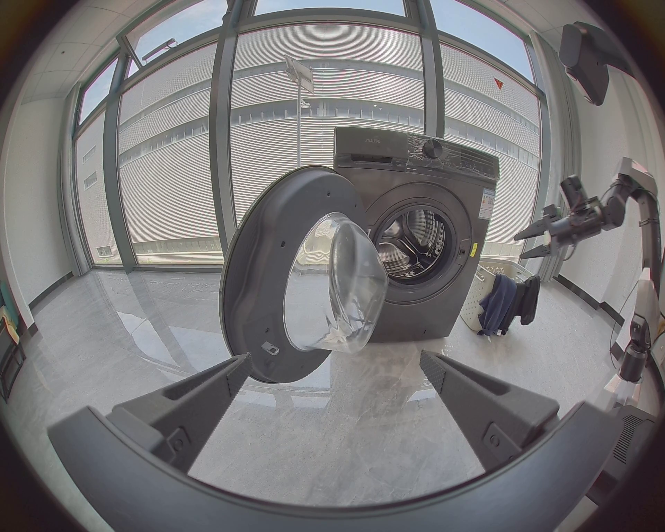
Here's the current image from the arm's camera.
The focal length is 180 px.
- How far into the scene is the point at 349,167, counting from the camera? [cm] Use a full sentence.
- The camera sees the point at 349,167 at a depth of 47.5 centimeters.
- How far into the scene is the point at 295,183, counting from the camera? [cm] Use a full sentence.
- The camera sees the point at 295,183 at a depth of 22.7 centimeters.
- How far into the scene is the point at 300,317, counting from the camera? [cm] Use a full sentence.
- The camera sees the point at 300,317 at a depth of 27.5 centimeters.
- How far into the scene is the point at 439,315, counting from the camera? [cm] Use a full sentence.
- The camera sees the point at 439,315 at a depth of 69.8 centimeters.
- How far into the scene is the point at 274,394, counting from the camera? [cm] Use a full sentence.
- The camera sees the point at 274,394 at a depth of 54.4 centimeters.
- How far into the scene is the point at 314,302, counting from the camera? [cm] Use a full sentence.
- The camera sees the point at 314,302 at a depth of 27.6 centimeters.
